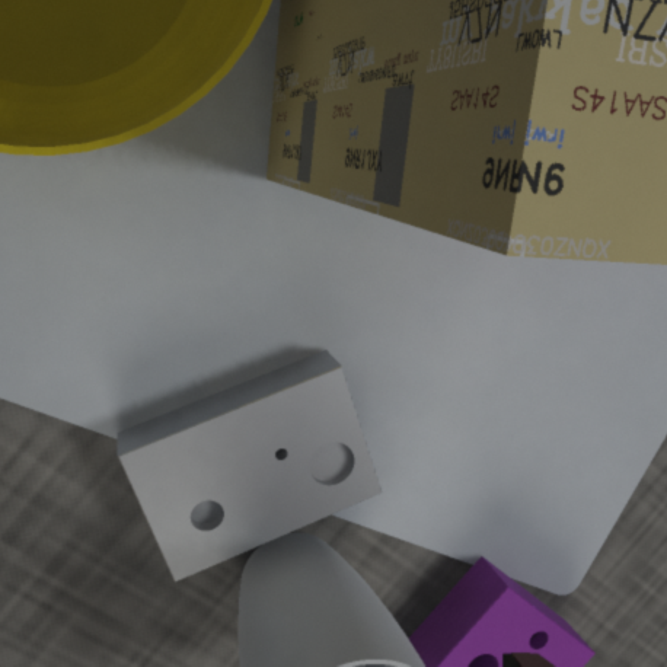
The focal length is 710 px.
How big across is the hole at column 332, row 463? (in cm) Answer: About 2 cm
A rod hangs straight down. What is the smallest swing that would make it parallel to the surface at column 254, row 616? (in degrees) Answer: About 6°
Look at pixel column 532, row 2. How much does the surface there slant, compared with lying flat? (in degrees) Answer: About 90°
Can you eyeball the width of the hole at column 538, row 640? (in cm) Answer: About 1 cm
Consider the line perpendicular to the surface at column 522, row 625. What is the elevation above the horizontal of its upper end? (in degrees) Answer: About 90°
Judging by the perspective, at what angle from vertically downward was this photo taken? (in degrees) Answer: About 23°
